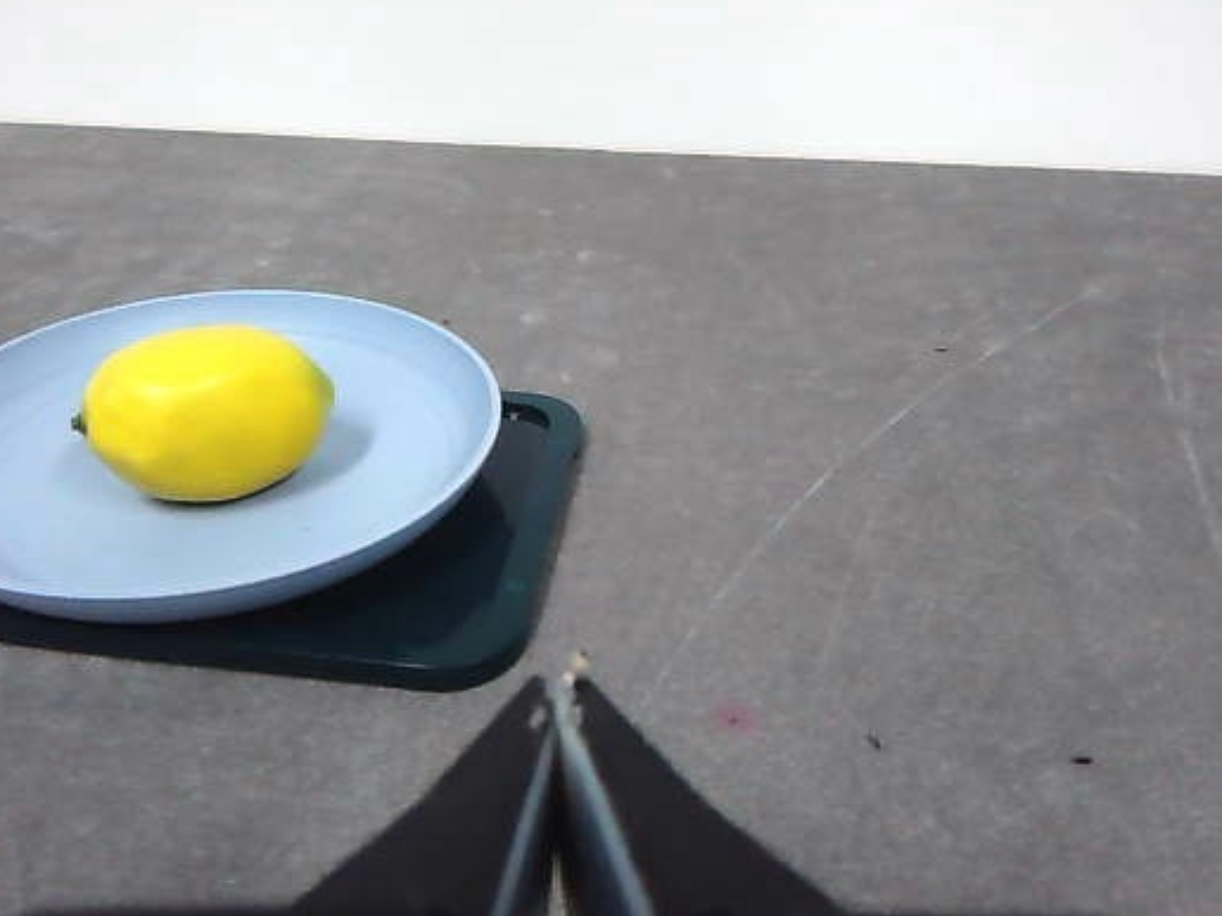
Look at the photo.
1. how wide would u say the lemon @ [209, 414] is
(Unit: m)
Around 0.076 metres across.
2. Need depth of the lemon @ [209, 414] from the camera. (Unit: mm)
Approximately 325 millimetres.
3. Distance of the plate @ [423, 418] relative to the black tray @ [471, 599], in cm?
Around 9.5 centimetres.
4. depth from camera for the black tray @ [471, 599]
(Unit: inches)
Its depth is about 12.7 inches.
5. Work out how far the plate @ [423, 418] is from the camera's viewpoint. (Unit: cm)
Close to 39.3 centimetres.
